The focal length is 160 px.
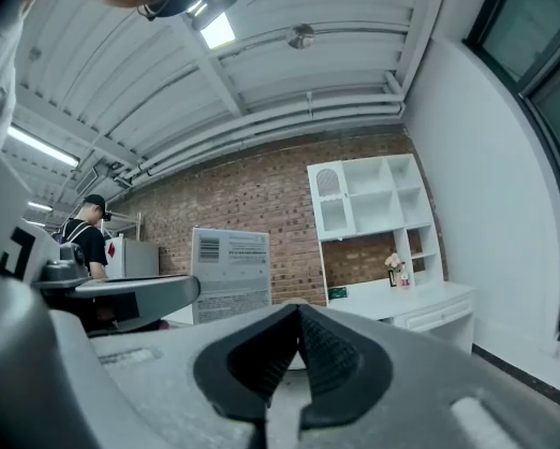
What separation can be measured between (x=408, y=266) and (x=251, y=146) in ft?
7.048

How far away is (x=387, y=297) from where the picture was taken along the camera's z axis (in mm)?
1004

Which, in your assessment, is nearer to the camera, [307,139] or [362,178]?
[362,178]

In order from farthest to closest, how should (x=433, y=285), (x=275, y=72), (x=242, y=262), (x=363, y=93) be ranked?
(x=363, y=93) → (x=275, y=72) → (x=433, y=285) → (x=242, y=262)

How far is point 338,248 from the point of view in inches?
58.96

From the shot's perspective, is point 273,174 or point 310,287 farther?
point 273,174

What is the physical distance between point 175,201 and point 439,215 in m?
3.285

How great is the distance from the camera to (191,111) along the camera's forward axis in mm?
1637

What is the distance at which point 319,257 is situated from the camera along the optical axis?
1538 mm

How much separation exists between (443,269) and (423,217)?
0.668m

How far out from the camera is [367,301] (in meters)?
1.039

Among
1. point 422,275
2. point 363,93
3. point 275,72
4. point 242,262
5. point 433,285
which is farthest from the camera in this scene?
point 363,93

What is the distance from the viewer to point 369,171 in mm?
1427

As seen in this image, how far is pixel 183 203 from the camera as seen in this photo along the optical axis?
2066 mm

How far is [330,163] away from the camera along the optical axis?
1.318 m

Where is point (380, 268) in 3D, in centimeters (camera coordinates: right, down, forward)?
(96.5, 43.1, 136.3)

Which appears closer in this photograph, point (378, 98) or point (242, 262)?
point (242, 262)

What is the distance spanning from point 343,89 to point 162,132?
2437mm

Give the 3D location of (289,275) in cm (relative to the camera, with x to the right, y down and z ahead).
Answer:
(8.6, 51.2, 157.8)

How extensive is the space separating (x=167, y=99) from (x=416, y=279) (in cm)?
323.7

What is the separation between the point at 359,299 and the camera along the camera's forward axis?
1126 mm

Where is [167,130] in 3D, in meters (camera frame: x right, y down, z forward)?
(-1.570, -1.265, 1.832)

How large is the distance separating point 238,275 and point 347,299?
4.237 feet
